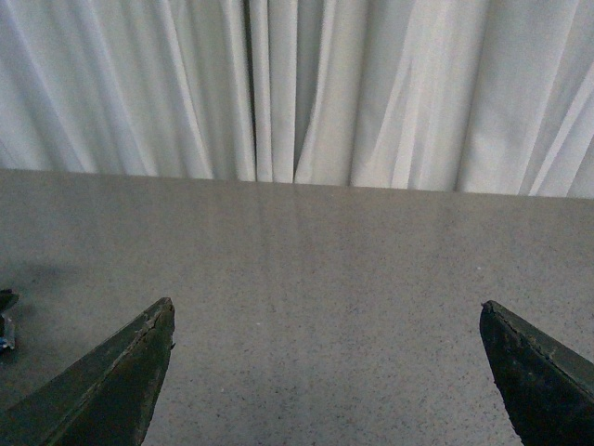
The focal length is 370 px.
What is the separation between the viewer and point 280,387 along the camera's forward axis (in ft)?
1.055

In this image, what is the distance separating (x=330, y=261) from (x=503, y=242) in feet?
0.788

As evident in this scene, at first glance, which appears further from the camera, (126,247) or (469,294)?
(126,247)

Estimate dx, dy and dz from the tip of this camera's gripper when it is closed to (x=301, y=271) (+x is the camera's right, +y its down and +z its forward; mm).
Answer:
(-3, 32, 359)

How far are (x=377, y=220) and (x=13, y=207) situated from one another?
61.0 centimetres

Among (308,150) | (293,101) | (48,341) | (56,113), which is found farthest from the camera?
(56,113)

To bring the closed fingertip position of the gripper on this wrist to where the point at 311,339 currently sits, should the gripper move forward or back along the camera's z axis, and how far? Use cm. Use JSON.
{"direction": "forward", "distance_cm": 26.7}

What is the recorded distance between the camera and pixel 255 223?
0.560 meters

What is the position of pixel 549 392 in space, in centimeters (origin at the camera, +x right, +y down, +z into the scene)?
(5.1, 3.4, 7.4)

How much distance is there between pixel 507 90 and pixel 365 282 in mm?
338

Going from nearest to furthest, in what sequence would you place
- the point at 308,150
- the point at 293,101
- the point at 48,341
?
the point at 48,341
the point at 293,101
the point at 308,150

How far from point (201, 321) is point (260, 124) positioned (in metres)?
0.348

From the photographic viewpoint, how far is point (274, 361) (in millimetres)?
345

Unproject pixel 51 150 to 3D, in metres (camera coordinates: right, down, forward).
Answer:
(-0.501, -0.156, 0.747)

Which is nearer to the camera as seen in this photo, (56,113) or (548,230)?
(548,230)

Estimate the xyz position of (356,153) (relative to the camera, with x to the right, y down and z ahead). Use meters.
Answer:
(0.100, -0.123, 0.619)

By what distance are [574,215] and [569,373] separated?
2.013 ft

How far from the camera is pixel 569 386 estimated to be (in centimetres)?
7.0

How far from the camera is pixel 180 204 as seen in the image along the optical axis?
24.46 inches

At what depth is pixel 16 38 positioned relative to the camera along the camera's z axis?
0.609 metres

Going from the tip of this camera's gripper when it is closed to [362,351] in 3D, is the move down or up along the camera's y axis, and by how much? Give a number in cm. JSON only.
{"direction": "down", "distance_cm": 9.6}

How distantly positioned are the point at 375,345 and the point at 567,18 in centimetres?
44.6

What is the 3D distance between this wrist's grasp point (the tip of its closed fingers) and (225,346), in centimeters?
29.0

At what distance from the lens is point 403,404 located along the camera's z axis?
30.6 cm

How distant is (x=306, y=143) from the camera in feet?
2.030

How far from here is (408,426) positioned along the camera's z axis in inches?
11.41

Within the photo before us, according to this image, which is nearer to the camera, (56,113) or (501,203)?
(501,203)
